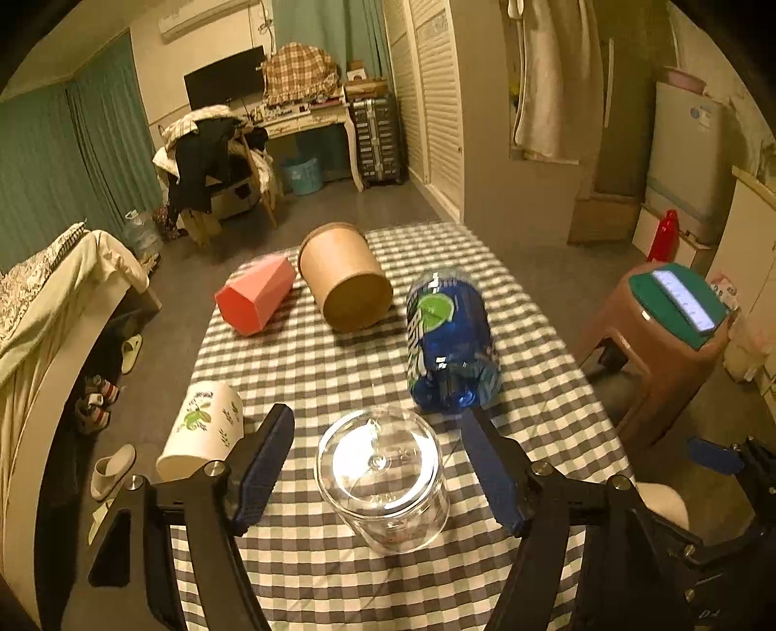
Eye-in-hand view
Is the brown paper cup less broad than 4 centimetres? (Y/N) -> N
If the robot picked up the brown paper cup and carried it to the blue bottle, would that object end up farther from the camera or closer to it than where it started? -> Closer
